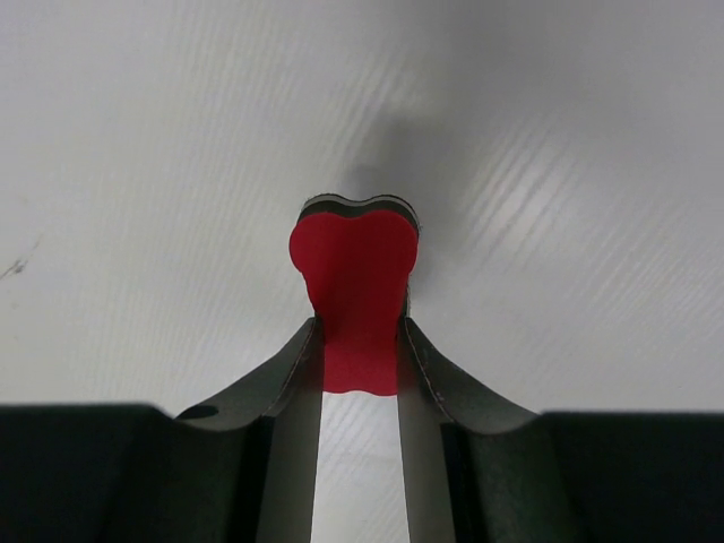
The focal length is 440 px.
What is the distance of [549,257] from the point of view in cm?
17.6

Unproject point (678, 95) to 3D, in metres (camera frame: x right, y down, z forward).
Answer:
(0.107, -0.062, 0.148)

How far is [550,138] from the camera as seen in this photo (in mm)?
159

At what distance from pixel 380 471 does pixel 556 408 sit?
0.097 meters

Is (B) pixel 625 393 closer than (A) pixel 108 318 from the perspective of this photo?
Yes

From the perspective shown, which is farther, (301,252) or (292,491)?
(301,252)

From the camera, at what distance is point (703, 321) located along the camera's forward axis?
17.7 cm

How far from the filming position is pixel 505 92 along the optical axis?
15.6 cm

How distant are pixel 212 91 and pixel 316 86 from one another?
4.3 cm

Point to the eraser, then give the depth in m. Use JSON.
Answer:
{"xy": [356, 289], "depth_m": 0.143}

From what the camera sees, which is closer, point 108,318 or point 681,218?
point 681,218

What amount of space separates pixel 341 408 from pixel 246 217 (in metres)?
0.106

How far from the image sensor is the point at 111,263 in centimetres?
21.1

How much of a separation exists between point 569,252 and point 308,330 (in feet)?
0.364

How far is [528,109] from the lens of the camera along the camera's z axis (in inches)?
6.16

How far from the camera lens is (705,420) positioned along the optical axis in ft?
0.113

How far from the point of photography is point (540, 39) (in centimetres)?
14.8

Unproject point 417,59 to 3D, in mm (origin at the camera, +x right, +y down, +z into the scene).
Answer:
(19, -78, 156)
